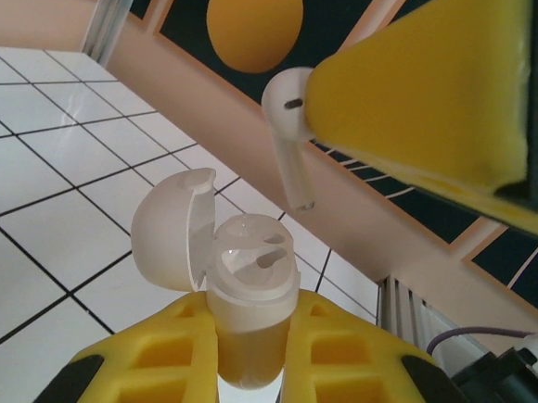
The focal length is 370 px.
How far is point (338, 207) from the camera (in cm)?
67.5
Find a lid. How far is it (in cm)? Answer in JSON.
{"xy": [172, 226], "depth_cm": 7.3}
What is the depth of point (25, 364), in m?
0.249
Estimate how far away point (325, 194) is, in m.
0.677
